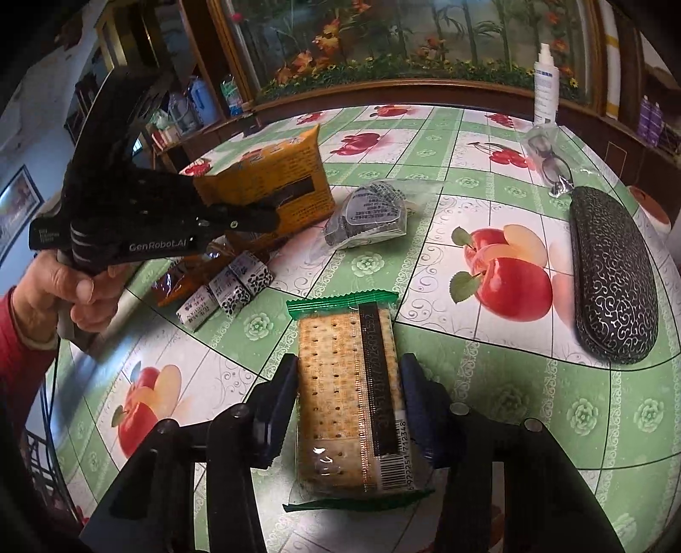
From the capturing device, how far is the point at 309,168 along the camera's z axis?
17.3 cm

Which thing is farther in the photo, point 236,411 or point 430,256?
point 430,256

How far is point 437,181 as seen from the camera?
0.744ft

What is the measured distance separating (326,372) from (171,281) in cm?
16.2

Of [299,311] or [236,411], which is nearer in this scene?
[236,411]

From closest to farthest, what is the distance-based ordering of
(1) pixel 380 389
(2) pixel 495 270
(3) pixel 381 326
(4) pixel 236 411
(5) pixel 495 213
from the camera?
1. (4) pixel 236 411
2. (1) pixel 380 389
3. (3) pixel 381 326
4. (2) pixel 495 270
5. (5) pixel 495 213

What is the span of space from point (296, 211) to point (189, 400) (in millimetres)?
158

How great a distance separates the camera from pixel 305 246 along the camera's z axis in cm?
20.2

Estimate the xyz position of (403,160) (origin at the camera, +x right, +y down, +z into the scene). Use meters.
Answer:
(0.065, -0.153, 0.269)

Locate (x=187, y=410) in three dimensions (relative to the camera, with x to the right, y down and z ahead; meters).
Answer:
(-0.103, 0.075, 0.133)

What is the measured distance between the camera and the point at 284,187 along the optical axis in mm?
176

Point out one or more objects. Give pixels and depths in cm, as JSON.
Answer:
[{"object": "cracker packet", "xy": [349, 391], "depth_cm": 10.6}, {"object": "small black-and-white packs", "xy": [230, 294], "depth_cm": 16.9}]

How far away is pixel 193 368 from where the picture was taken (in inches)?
6.00

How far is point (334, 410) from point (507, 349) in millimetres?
94

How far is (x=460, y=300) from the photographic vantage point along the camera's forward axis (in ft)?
0.469

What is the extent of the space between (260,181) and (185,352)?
0.441 ft

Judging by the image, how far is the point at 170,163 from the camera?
5.307 ft

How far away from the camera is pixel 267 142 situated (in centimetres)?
45.0
